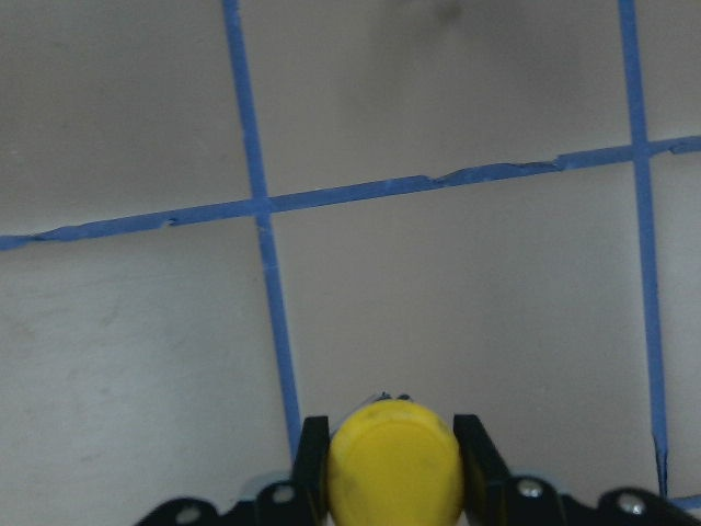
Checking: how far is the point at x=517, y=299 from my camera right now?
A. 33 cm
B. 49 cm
A. 33 cm
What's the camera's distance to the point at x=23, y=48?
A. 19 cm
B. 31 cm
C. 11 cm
B. 31 cm
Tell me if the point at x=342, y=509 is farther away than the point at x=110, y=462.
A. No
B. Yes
A. No
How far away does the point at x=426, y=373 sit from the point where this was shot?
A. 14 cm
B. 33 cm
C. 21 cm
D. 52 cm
B. 33 cm
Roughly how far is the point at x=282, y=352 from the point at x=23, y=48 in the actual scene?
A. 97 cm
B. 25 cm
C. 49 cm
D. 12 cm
B. 25 cm
